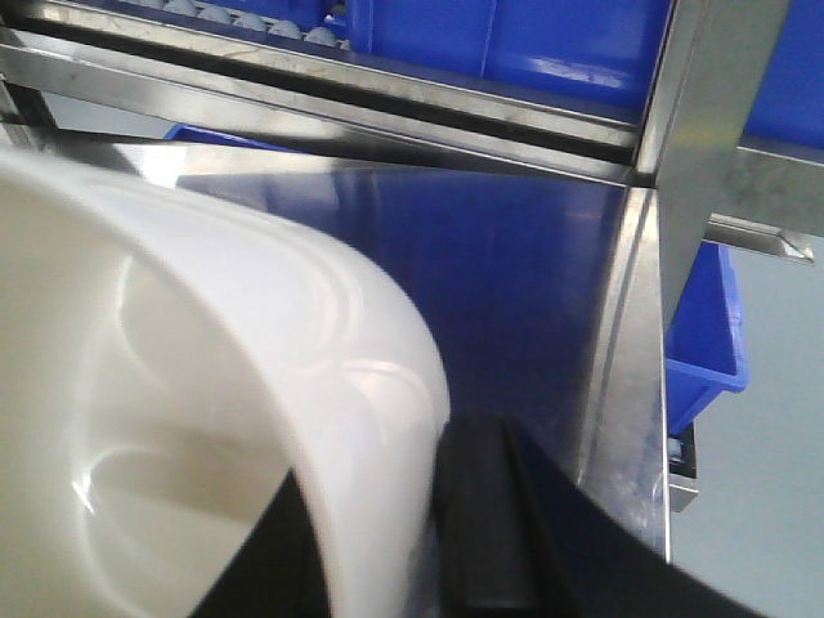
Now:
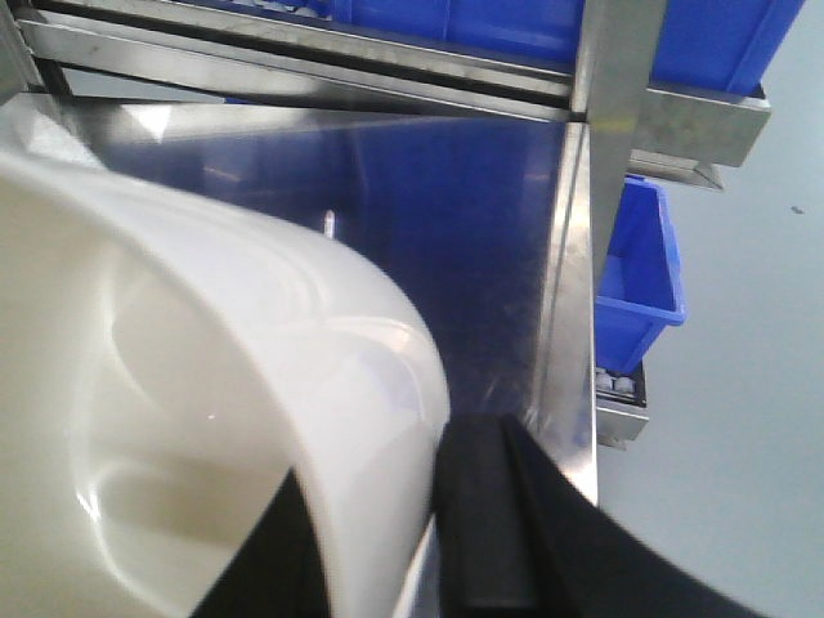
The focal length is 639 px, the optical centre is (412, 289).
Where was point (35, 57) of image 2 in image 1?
[8, 83]
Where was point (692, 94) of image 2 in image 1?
[787, 154]
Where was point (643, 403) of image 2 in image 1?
[692, 472]
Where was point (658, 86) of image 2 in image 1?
[748, 144]
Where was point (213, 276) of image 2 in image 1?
on the gripper
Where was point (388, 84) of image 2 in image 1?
[412, 129]
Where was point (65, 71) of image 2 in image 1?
[47, 100]
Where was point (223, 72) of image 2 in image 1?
[219, 109]
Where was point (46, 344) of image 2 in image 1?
out of view
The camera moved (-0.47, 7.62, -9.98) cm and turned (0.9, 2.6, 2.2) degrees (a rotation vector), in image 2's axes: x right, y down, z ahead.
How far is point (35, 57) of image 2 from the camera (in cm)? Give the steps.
In image 1: (8, 83)
Lens distortion: small
With the camera's turn undone = (8, 83) rotated by (-0.9, -2.6, -2.2) degrees = (-39, 104)
Shift in x = -39 - 35 = -74 px
Pixels from centre = -39 - 412 = -451 px
Depth = (focal length * move right - pixels from centre * move ahead) / shift = (639 * (-0.47) - (-451) * (-9.98)) / (-74) = (-300.33 - 4500.98) / (-74) = -4801.31 / (-74) = 64.9 cm
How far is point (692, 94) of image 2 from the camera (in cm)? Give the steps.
In image 1: (787, 154)
Lens distortion: small
With the camera's turn undone = (787, 154) rotated by (-0.9, -2.6, -2.2) degrees = (743, 154)
Shift in y = 154 - 94 = 60 px
Pixels from centre = 154 - 289 = -135 px
Depth = (focal length * move down - pixels from centre * move ahead) / shift = (639 * 7.62 - (-135) * (-9.98)) / 60 = (4869.18 - 1347.3) / 60 = 3521.88 / 60 = 58.7 cm
